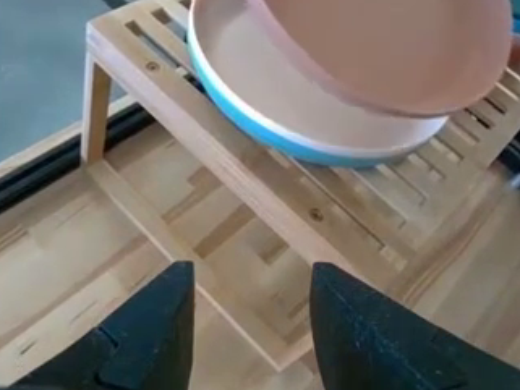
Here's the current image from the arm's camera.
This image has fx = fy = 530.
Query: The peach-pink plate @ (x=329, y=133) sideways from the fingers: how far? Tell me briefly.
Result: Something like 5.6 cm to the right.
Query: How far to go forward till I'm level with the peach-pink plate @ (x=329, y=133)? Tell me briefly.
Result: Roughly 19.9 cm.
